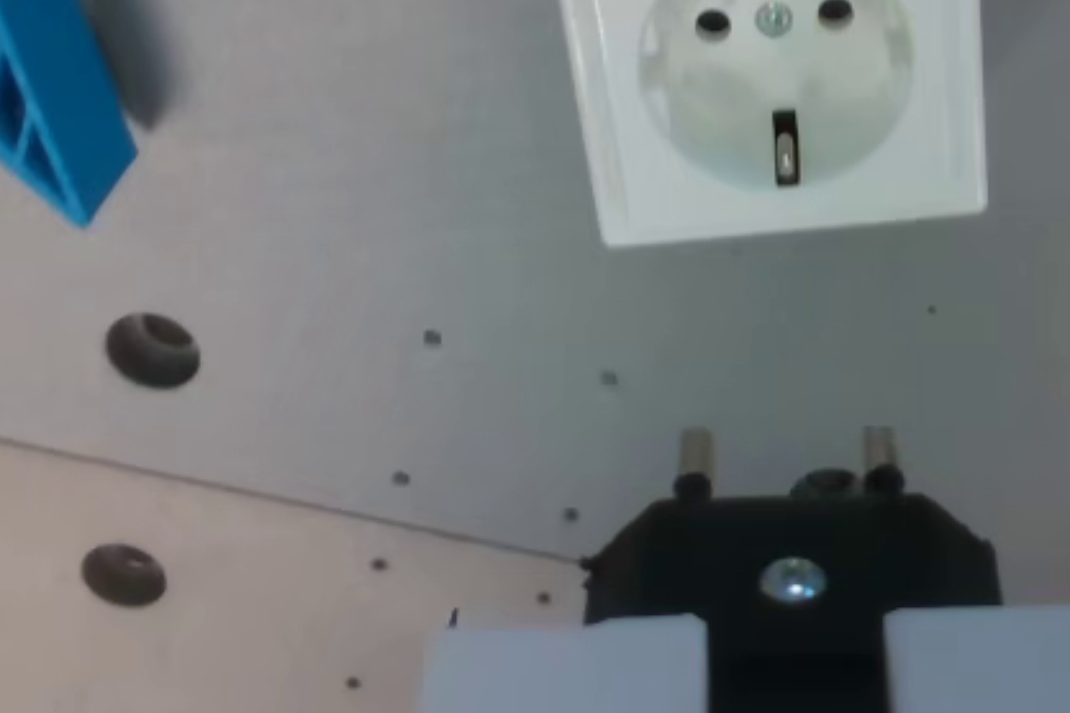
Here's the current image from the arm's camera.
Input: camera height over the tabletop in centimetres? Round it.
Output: The camera is at 26 centimeters.
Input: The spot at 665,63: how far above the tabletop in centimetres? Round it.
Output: Its height is 4 centimeters.
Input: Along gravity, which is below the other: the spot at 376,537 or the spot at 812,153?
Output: It's the spot at 376,537.
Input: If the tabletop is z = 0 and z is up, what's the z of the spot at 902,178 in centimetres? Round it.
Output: It's 5 centimeters up.
